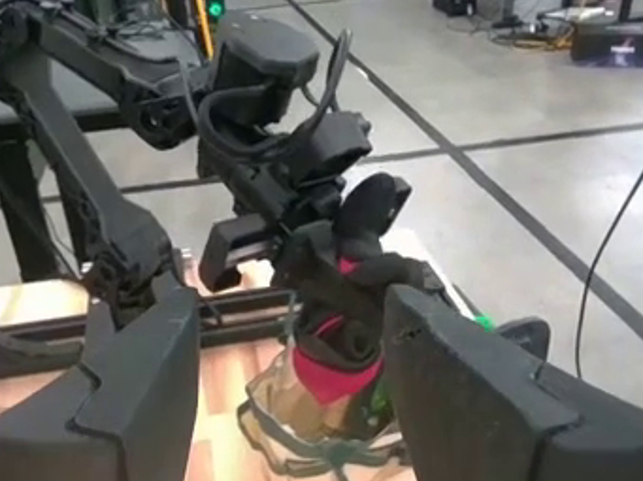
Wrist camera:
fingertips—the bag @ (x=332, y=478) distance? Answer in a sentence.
Measured at the fingertips, my distance to the bag @ (x=332, y=478) is 40.9 centimeters.
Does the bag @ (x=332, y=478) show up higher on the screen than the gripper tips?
No.
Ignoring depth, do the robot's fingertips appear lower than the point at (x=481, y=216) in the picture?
Yes.
